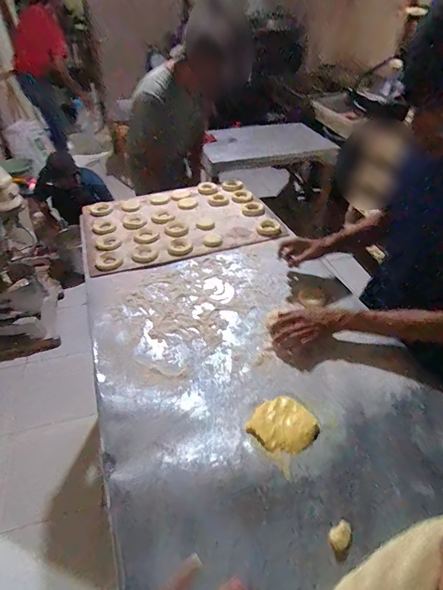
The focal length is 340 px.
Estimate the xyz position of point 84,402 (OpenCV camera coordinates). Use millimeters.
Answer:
(-726, 571, 1777)

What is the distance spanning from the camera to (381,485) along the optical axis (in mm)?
520

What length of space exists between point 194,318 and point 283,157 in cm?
204.0

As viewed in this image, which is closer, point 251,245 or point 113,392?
point 113,392

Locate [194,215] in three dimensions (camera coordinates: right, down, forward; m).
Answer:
(-0.094, -0.275, 1.160)

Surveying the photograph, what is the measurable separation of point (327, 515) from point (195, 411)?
0.866 ft

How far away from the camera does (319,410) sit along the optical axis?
1.994 feet

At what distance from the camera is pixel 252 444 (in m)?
0.567

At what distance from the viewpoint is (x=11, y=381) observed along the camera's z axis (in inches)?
72.61

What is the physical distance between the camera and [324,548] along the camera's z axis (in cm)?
46.6

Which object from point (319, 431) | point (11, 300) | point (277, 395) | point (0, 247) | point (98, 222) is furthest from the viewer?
point (0, 247)

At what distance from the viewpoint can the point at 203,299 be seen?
33.58 inches

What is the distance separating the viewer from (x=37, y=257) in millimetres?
2168

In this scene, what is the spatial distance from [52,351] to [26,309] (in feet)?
0.961

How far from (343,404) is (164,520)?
1.168 feet

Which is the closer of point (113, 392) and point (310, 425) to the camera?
point (310, 425)

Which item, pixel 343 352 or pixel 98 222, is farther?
pixel 98 222

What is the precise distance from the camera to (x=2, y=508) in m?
1.505

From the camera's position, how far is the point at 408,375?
67.6cm

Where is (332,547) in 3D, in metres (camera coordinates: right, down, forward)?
(0.154, 0.351, 0.466)

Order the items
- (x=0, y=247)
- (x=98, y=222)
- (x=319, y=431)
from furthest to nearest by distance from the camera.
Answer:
(x=0, y=247) > (x=98, y=222) > (x=319, y=431)

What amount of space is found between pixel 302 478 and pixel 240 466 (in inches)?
3.87

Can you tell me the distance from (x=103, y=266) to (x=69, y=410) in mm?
1099
